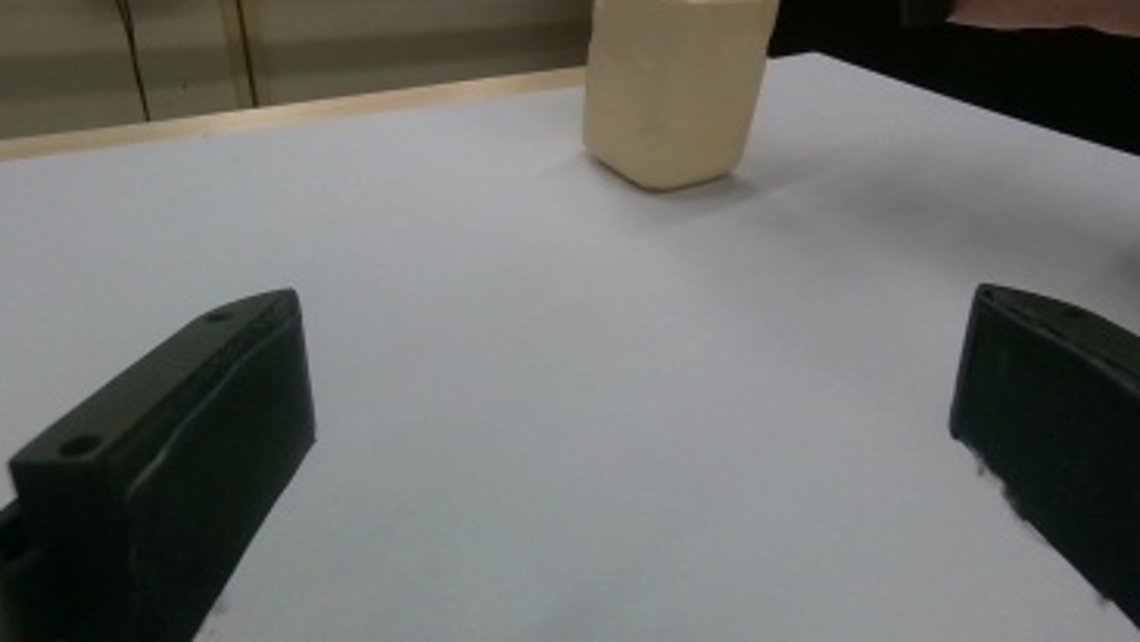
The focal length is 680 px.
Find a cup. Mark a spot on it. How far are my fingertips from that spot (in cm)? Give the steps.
Where the fingertips would meet: pixel (622, 313), depth ~ 11.4 cm
Cup: pixel (680, 20), depth ~ 34.0 cm
Forward = object depth - fingertip depth = 34.0 - 11.4 = 22.6 cm
Right of the fingertips ~ 4.9 cm
Down from the fingertips ~ -13.3 cm
Total distance = sqrt(forward**2 + right**2 + down**2) = sqrt(22.6**2 + 4.9**2 + (-13.3)**2) = 26.7 cm
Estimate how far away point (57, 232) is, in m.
0.31
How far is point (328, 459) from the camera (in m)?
0.22
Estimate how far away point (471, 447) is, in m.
0.23
